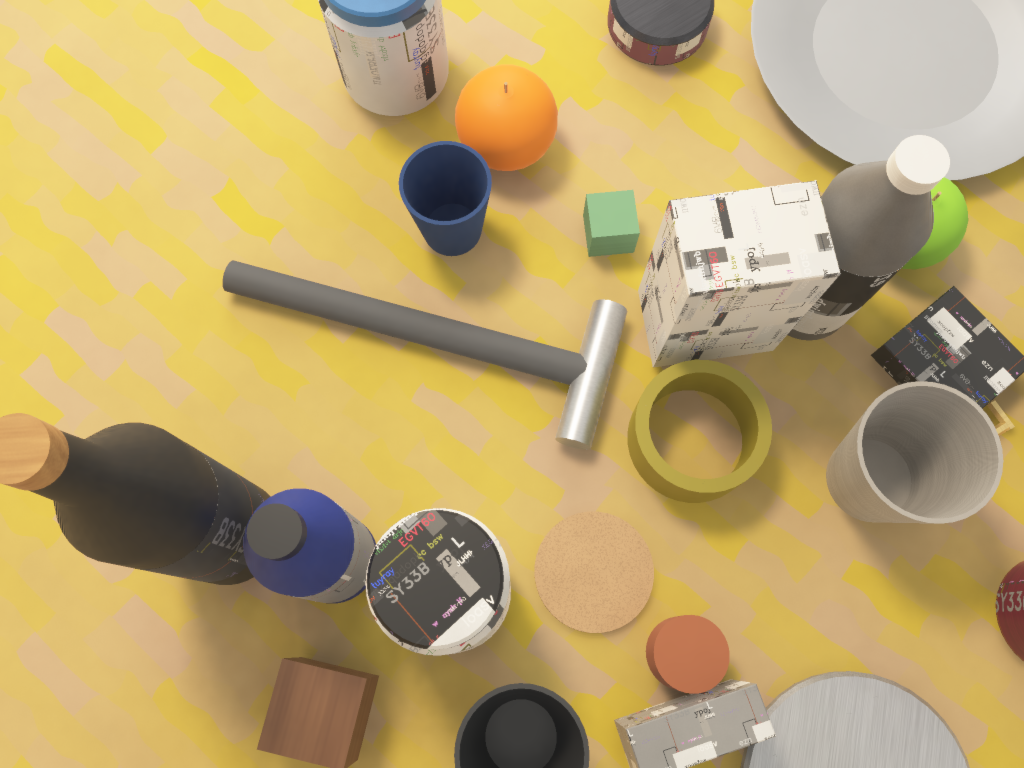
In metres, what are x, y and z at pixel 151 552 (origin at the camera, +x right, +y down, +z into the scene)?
(-0.188, 0.088, 0.483)

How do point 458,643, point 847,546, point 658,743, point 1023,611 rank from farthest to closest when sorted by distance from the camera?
point 847,546 > point 1023,611 > point 658,743 > point 458,643

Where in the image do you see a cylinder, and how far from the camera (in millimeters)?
(688, 653), 612 millimeters

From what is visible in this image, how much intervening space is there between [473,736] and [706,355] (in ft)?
1.038

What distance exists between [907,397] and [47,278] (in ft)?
2.107

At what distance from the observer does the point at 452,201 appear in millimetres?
736

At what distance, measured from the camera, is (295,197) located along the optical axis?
0.745m

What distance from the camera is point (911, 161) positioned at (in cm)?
51.2

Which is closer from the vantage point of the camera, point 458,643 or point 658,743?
point 458,643

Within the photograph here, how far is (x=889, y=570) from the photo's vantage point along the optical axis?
2.179ft

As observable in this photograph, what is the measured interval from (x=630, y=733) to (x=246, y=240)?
46.4 centimetres

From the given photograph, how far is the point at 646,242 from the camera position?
0.733 metres

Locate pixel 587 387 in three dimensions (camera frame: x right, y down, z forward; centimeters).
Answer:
(5.5, 0.3, 67.4)

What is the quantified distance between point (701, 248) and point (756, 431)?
153 millimetres

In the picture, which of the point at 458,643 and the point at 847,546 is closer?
the point at 458,643

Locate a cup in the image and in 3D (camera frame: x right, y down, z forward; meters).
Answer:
(447,195), at (-0.051, -0.148, 0.728)

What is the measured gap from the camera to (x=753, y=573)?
664 mm

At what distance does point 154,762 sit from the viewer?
2.073 ft

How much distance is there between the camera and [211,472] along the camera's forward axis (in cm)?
52.8
